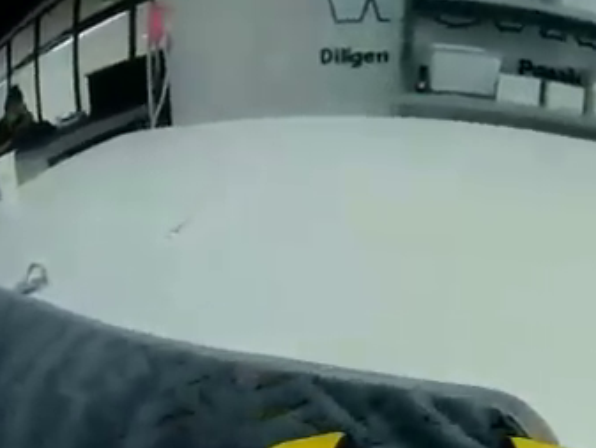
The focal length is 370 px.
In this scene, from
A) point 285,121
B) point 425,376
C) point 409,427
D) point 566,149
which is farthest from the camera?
point 285,121

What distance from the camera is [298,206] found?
0.330m

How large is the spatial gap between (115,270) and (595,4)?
6.842ft

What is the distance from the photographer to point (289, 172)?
0.427 meters

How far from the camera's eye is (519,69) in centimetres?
193.3

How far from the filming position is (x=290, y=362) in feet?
0.516

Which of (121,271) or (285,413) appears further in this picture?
(121,271)

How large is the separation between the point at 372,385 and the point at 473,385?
0.145 ft

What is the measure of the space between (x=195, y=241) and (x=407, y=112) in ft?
6.733

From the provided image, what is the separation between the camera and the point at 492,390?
125 millimetres

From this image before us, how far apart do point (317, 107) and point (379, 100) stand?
0.426m

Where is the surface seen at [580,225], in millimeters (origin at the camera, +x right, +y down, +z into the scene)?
(236, -5, 251)

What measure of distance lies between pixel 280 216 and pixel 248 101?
2.478m

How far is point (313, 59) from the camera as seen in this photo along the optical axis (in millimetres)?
2375

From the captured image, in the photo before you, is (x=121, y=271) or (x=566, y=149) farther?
(x=566, y=149)

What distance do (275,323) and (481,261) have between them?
0.447ft

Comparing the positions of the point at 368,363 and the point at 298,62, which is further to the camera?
the point at 298,62

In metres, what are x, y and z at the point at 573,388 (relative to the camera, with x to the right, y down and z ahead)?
(0.112, 0.069, 0.114)

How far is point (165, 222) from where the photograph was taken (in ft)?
1.094

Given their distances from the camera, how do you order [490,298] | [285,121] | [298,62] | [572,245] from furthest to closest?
[298,62], [285,121], [572,245], [490,298]

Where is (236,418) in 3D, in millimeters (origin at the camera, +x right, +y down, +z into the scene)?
(-27, 68, 123)

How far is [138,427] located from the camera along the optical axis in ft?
0.404

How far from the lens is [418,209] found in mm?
300
